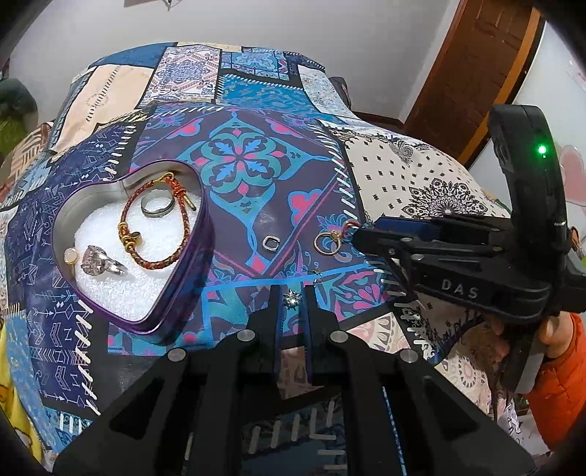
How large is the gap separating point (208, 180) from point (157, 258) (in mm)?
84

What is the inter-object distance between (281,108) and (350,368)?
1.520 ft

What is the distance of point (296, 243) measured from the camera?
0.154 metres

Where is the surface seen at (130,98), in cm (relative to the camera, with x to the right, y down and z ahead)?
(-34.2, -29.2, 31.2)

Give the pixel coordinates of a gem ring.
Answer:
[99,262]

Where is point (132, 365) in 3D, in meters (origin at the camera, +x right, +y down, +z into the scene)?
(-0.079, 0.064, 0.077)

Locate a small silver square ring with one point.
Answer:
(270, 242)

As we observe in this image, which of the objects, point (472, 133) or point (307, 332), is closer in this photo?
point (307, 332)

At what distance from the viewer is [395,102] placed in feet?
5.475

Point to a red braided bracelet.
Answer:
(154, 227)

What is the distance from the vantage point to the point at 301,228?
0.162m

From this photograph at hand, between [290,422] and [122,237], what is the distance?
12.3 cm

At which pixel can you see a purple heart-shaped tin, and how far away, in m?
(190, 293), 0.107 m

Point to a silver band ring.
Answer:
[156,207]

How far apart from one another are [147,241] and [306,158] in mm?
142

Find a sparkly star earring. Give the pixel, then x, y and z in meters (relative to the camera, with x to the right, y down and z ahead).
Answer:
(292, 299), at (0.000, 0.036, 0.130)

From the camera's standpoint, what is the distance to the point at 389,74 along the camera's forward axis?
1377 millimetres

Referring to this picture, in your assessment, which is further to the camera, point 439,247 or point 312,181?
point 312,181

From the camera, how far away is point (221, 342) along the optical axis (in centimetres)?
7.3

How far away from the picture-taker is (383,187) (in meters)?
0.219

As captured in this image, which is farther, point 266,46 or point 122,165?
point 266,46

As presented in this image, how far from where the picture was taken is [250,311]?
0.380 feet

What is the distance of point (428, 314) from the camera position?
146mm
